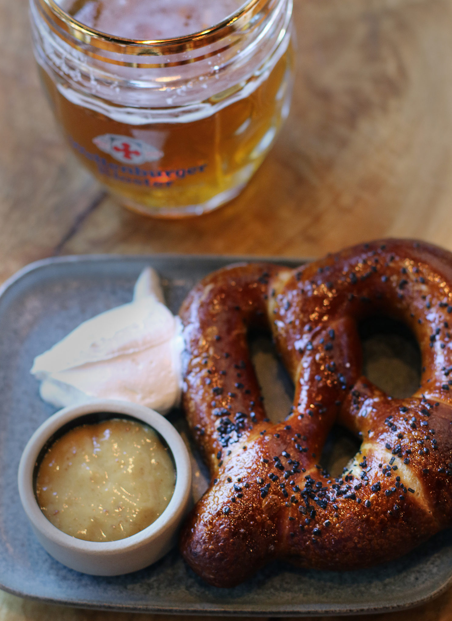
1. 100mm of clearance, enough for the small ceramic ramekin?
yep
2. please estimate depth for the small ceramic ramekin
345mm
3. From this photo, how wide is the whipped butter near (118, 354)?
62mm
4. Along the viewing direction, how far away is the whipped butter near (118, 354)?
392mm
